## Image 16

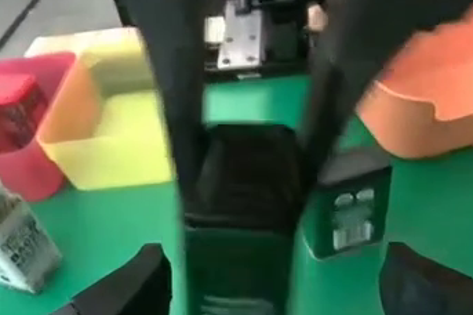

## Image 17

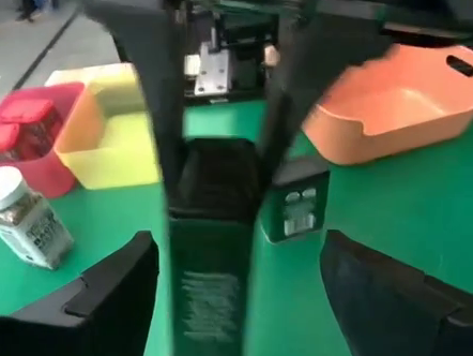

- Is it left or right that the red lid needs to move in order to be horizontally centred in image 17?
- right
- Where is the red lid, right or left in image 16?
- left
